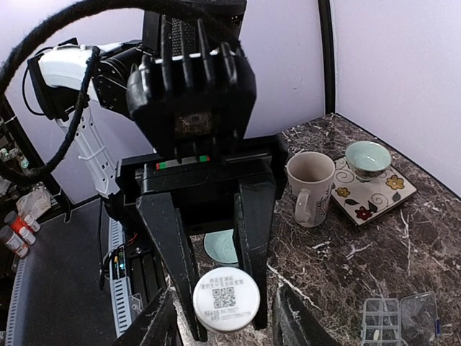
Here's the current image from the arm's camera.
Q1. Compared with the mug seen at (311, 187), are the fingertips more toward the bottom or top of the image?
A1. bottom

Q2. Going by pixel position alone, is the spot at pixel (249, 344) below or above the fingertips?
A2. below

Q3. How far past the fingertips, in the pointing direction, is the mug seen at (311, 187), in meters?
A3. 0.298 meters

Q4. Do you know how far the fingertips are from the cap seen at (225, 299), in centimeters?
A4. 1.0 centimeters

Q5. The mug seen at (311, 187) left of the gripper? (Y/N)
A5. N

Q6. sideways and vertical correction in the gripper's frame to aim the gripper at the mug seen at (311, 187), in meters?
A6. 0.150 meters right / 0.111 meters down

